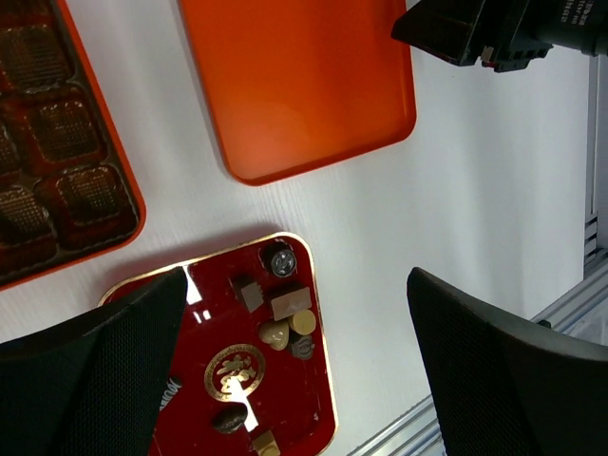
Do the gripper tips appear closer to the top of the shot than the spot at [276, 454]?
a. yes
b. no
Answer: a
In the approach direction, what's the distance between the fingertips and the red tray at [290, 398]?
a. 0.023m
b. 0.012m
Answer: a
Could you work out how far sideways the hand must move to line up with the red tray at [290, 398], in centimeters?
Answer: Left 1.1cm.
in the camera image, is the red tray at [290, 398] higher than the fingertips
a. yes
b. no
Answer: b
